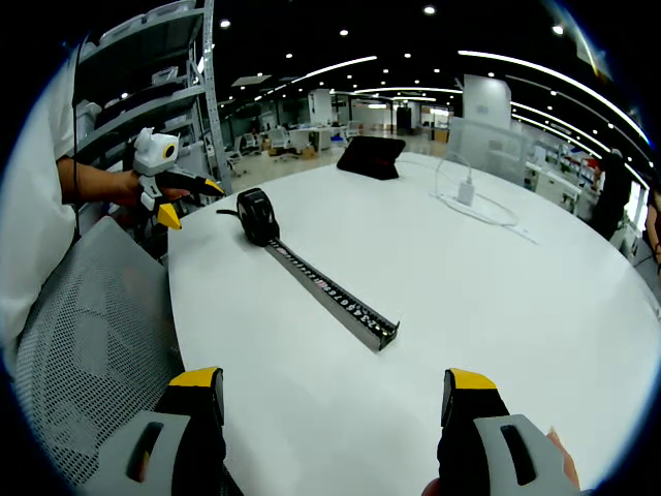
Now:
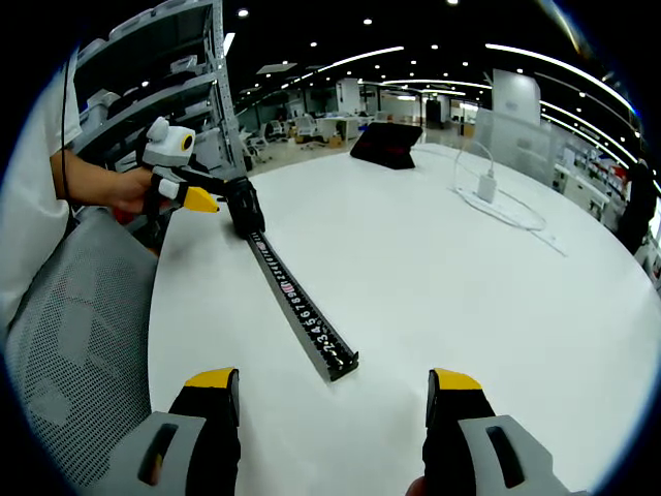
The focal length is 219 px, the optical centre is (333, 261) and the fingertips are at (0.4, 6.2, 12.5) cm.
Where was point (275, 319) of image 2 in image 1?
[316, 313]
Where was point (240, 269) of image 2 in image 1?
[264, 272]
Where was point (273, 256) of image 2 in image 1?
[296, 259]
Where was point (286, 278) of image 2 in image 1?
[317, 276]
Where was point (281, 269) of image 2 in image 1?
[309, 269]
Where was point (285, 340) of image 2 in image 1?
[326, 333]
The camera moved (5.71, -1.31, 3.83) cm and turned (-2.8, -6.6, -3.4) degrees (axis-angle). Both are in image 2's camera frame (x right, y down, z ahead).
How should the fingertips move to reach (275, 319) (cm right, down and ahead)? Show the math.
Same point in image 1: (316, 313)
Lens distortion: small
Corrected for the turn = (316, 313) rotated by (2.8, 6.6, 3.4) degrees = (339, 301)
Parallax in x = 339 - 275 = 64 px
Pixels from centre = 339 - 333 = 6 px
Depth = (focal length * move right - pixels from centre * move ahead) / parallax = (219 * 5.71 - 6 * 3.83) / 64 = (1250.49 - 22.98) / 64 = 1227.51 / 64 = 19.2 cm
Right of the camera ≈ -5.4 cm
Down from the camera ≈ 5.3 cm
Offset = (right, down, depth) - fingertips = (-5.4, 5.3, 19.2) - (0.4, 6.2, 12.5) = (-5.8, -0.9, 6.7) cm
Between the fingers? no
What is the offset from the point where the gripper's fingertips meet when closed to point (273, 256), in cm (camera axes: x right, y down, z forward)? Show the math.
Same point in image 1: (296, 259)
Lens distortion: small
Corrected for the turn = (296, 259) rotated by (2.8, 6.6, 3.4) degrees = (322, 247)
Parallax in x = 322 - 273 = 49 px
Pixels from centre = 322 - 333 = -11 px
Depth = (focal length * move right - pixels from centre * move ahead) / parallax = (219 * 5.71 - (-11) * 3.83) / 49 = (1250.49 - (-42.13)) / 49 = 1292.62 / 49 = 26.4 cm
Right of the camera ≈ -7.5 cm
Down from the camera ≈ -0.6 cm
Offset = (right, down, depth) - fingertips = (-7.5, -0.6, 26.4) - (0.4, 6.2, 12.5) = (-7.9, -6.8, 13.9) cm
Between the fingers? no
